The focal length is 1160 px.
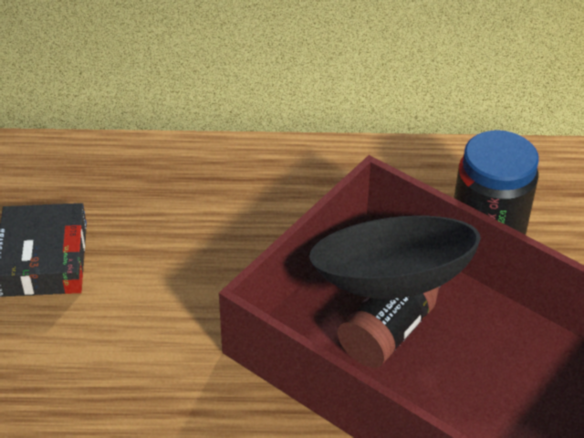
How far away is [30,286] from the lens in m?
0.974

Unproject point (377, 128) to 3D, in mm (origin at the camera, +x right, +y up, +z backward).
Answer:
(158, 168, -2146)

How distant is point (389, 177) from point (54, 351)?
12.41 inches

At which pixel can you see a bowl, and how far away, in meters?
[396, 255], 0.956 meters

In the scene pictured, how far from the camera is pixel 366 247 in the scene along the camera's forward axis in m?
0.960

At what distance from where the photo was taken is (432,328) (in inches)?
37.70

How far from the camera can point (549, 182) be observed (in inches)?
42.72

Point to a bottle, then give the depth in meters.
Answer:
(382, 326), 0.905 meters

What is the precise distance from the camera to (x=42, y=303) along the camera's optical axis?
97.7 centimetres

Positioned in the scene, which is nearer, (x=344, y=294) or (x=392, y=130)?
(x=344, y=294)

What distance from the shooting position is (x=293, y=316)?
3.169 ft

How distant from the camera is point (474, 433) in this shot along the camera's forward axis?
886 millimetres

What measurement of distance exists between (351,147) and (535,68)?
125.1 centimetres

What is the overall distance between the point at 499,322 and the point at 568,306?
5.9cm

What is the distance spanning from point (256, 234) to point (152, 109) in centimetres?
118.5

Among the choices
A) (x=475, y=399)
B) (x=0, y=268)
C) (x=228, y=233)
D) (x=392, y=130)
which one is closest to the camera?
(x=475, y=399)

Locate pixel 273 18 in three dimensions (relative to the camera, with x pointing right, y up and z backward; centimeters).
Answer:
(-3.9, 41.2, -238.3)

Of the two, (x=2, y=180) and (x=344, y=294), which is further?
(x=2, y=180)

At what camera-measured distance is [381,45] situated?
232.3 centimetres
